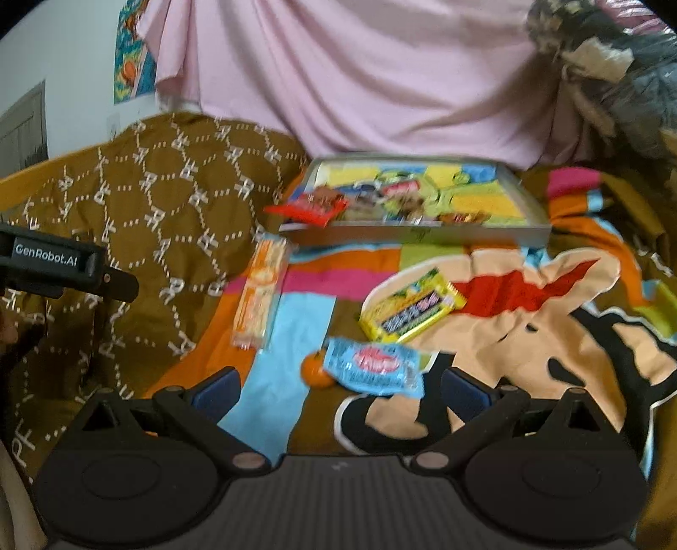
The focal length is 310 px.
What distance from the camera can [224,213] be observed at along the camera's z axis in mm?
401

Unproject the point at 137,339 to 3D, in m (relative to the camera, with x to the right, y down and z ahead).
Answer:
(-0.198, 0.044, 0.258)

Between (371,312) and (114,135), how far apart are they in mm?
922

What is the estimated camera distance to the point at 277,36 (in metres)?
0.467

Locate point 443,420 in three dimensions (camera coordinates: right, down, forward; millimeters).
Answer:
(80, 98, 220)

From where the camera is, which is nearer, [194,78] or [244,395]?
[244,395]

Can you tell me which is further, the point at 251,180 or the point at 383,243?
the point at 251,180

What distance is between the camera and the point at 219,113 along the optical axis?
1.756 ft

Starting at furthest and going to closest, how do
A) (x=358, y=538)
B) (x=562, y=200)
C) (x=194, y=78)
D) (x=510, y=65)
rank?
(x=194, y=78) → (x=510, y=65) → (x=562, y=200) → (x=358, y=538)

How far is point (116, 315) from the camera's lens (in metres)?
0.289

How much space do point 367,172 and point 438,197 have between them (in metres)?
0.148

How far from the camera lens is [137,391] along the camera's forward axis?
0.701 feet

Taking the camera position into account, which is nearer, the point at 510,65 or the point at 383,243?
the point at 383,243

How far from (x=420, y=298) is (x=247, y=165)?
1.052 feet

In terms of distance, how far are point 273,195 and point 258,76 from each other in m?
0.280

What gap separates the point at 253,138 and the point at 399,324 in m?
0.387

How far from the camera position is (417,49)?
18.19 inches

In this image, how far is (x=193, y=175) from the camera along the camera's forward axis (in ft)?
1.371

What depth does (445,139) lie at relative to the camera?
0.523 meters

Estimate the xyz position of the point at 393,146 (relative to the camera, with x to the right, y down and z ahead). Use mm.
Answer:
(100, -280, 540)

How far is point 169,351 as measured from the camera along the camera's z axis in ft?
0.905

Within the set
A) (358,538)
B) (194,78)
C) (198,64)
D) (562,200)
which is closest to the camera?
(358,538)

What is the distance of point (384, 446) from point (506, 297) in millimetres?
218
